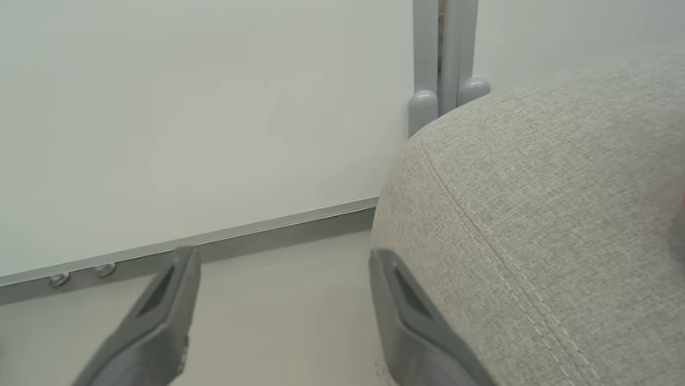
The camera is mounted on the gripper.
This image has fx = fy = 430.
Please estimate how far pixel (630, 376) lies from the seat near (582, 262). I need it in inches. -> Straight line: 2.0 inches.
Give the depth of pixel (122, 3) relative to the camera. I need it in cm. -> 46.5 centimeters or so.
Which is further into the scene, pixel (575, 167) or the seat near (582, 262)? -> The farther one is pixel (575, 167).
